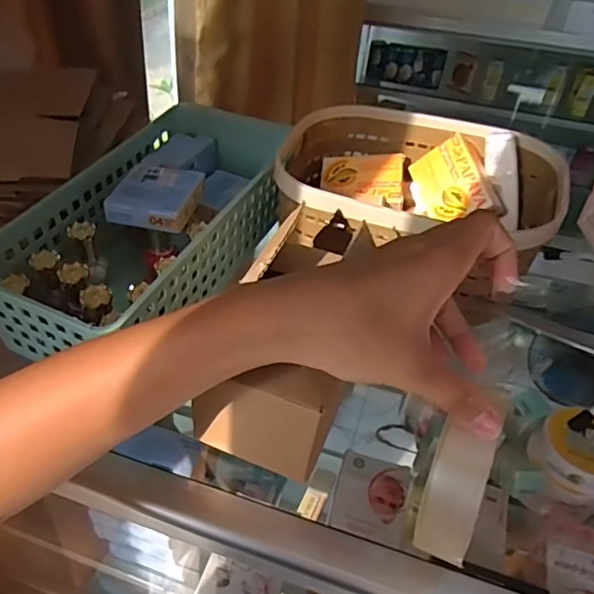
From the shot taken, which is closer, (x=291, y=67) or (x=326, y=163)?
(x=326, y=163)

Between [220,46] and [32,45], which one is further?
[220,46]

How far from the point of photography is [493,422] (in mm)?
261

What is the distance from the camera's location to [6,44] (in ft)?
1.999

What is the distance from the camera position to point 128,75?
0.721 metres

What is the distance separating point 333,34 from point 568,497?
1074 millimetres

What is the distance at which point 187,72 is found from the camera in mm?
1030

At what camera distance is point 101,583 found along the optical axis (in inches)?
42.65

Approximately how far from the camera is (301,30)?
1.140 m

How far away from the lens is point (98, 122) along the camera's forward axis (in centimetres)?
52.9

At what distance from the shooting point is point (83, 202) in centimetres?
43.7

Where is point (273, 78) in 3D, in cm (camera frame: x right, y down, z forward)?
(-5.4, -43.4, 112.4)

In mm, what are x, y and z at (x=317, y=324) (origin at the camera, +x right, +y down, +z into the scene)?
(7, 12, 226)

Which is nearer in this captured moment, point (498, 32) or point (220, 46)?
point (220, 46)

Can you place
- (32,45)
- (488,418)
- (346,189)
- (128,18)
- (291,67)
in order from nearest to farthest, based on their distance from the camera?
(488,418) < (346,189) < (32,45) < (128,18) < (291,67)

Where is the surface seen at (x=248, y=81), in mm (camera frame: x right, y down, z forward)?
(-101, -414, 1078)

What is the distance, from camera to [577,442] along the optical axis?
1.790 feet

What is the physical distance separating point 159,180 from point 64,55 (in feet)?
1.208

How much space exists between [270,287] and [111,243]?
32.8cm

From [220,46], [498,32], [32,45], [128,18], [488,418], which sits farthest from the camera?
[498,32]

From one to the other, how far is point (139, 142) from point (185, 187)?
0.311 feet

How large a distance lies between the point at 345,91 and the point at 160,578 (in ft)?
4.121

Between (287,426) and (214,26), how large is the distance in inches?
35.02
